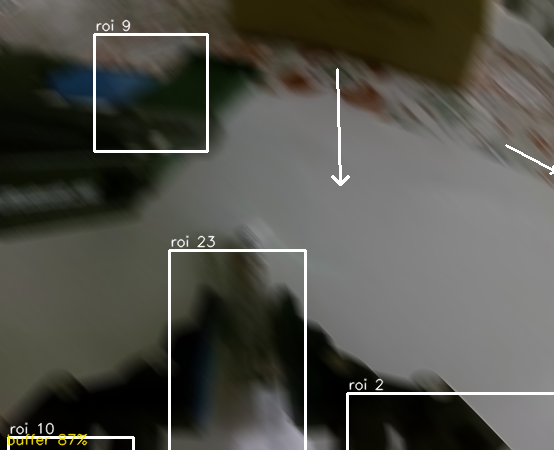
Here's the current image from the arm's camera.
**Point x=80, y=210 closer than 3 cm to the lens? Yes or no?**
no

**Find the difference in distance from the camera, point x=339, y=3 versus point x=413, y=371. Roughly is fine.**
10 cm

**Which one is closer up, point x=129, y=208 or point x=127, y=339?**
point x=129, y=208

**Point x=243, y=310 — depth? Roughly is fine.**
12 cm

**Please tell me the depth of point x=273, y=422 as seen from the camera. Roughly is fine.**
10 cm

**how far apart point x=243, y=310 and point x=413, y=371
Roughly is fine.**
7 cm

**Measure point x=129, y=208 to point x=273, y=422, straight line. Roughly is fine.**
9 cm

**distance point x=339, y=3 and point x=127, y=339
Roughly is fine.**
27 cm

